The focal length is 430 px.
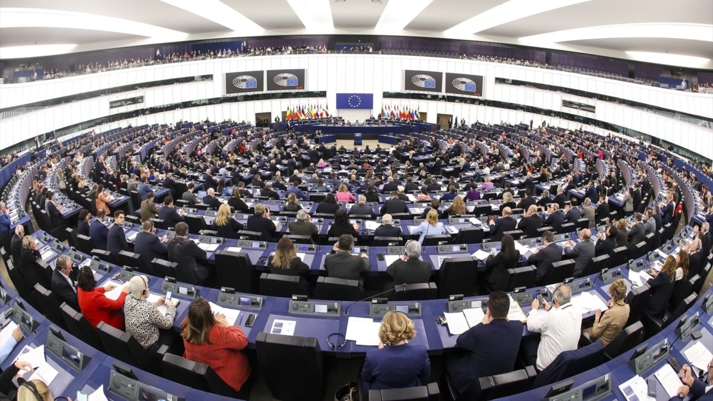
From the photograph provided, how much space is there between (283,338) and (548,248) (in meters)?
4.72

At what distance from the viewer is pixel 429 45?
39.8 m

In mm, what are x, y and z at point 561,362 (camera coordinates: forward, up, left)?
(3949, -1501, -1900)

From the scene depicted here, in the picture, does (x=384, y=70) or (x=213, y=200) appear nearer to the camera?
(x=213, y=200)

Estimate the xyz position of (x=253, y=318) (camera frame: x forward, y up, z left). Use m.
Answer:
(5.15, -1.43, 1.24)

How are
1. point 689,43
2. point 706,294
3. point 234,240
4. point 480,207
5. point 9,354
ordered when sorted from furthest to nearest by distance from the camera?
point 689,43 > point 480,207 > point 234,240 > point 706,294 > point 9,354

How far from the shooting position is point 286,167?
62.2 feet

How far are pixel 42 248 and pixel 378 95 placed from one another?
34056 mm

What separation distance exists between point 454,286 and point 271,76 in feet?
109

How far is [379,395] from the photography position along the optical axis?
3.38 meters

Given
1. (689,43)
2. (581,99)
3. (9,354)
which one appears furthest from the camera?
(581,99)

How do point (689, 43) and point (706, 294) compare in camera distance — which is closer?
point (706, 294)

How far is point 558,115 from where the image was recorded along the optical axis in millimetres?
34375

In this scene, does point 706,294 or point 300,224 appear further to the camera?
point 300,224

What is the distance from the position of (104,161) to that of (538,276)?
1735 centimetres

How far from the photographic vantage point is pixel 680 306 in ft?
17.4

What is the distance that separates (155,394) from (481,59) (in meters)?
38.9

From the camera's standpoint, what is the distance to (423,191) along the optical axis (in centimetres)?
1145

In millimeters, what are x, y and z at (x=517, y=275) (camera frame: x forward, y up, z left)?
(6457, -1142, -2441)

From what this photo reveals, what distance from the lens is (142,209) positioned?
9945 mm

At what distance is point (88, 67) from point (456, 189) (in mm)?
31831

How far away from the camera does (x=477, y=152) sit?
72.2 ft

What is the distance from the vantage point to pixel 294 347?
4168mm
